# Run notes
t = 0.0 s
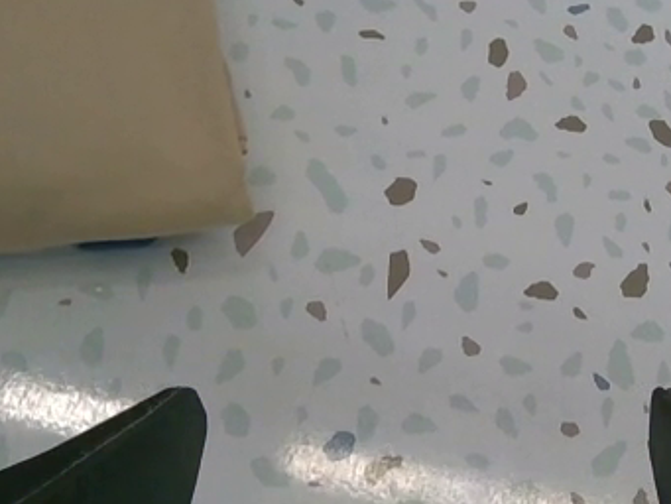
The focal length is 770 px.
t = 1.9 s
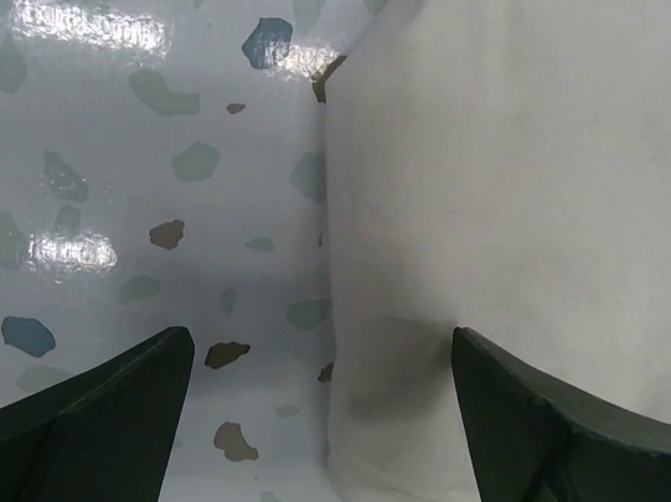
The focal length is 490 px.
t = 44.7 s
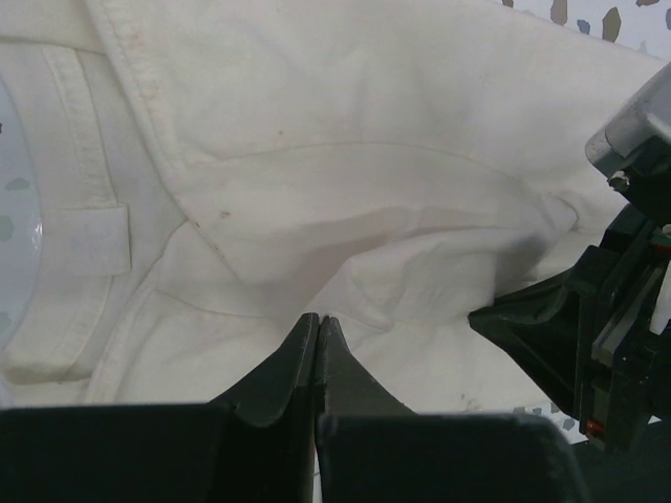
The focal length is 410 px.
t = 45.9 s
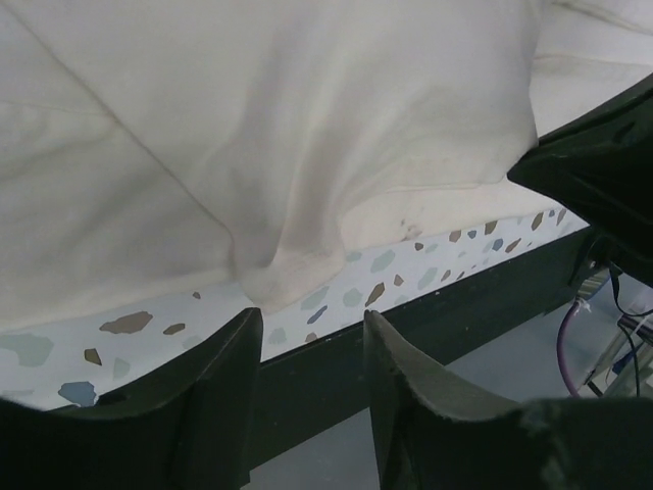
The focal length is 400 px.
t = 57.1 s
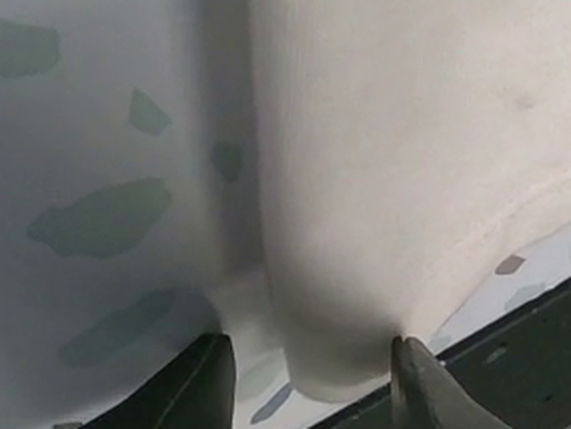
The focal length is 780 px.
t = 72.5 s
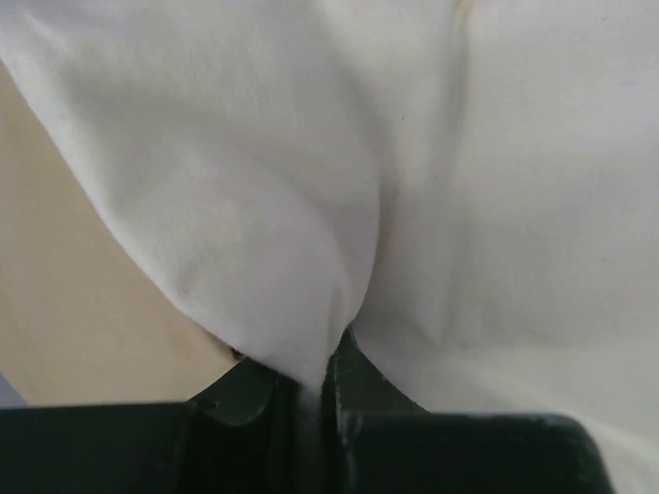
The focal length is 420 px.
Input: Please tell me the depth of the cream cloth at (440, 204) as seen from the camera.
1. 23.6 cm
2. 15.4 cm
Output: 2.
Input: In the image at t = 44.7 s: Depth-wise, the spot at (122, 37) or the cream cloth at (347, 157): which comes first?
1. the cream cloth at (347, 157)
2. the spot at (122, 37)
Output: 2.
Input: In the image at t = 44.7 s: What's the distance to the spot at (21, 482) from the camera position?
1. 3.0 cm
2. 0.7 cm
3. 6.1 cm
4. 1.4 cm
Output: 1.
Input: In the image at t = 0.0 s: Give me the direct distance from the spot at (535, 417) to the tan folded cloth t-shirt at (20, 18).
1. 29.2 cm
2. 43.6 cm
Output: 1.
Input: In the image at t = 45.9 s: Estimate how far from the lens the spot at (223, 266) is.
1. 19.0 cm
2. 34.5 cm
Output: 1.
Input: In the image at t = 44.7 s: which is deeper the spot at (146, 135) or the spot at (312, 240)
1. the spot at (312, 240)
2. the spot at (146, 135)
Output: 1.
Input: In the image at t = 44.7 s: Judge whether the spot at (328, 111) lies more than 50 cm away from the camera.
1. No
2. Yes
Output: 1.
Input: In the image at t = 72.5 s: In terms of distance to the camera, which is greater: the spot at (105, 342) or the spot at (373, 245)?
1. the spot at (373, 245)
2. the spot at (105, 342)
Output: 2.
